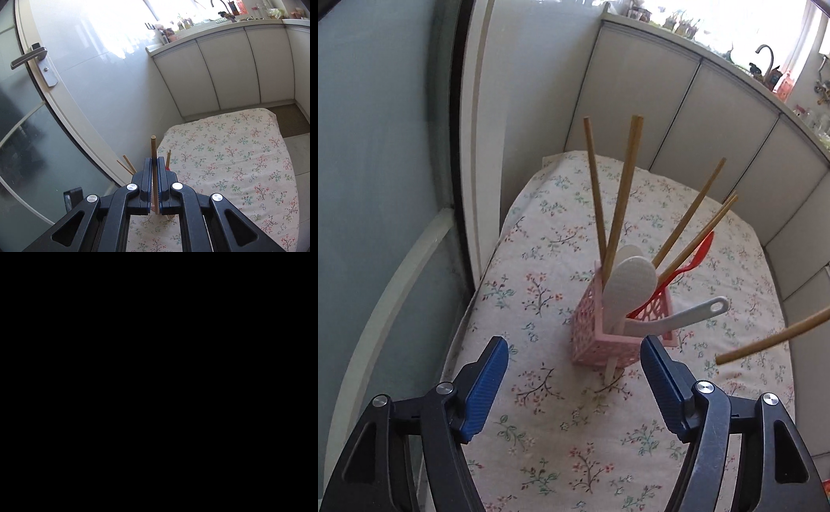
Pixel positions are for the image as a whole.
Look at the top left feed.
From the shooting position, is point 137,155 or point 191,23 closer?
point 137,155

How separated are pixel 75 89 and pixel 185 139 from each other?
57.5 centimetres

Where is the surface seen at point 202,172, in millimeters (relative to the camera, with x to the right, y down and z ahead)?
(182, 175, 448)

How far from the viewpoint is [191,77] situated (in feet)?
3.270

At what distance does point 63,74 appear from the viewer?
415 mm

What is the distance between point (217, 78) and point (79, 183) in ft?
3.600

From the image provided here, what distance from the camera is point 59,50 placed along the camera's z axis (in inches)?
15.22

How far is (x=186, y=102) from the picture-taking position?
117.6 centimetres

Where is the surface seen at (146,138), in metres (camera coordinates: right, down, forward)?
(-0.058, 0.081, 0.818)

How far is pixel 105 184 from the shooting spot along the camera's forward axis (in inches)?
16.45

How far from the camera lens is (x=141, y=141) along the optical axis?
0.781m

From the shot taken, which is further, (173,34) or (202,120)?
(173,34)

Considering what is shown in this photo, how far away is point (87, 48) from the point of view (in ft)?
1.703

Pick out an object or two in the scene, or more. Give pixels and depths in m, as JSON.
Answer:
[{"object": "wooden chopstick", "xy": [153, 152], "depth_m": 0.124}]

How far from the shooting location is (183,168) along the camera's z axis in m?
0.503

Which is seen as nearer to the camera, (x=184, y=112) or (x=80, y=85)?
(x=80, y=85)

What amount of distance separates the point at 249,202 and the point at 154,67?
3.598ft

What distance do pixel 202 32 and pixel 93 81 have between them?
80.3 cm
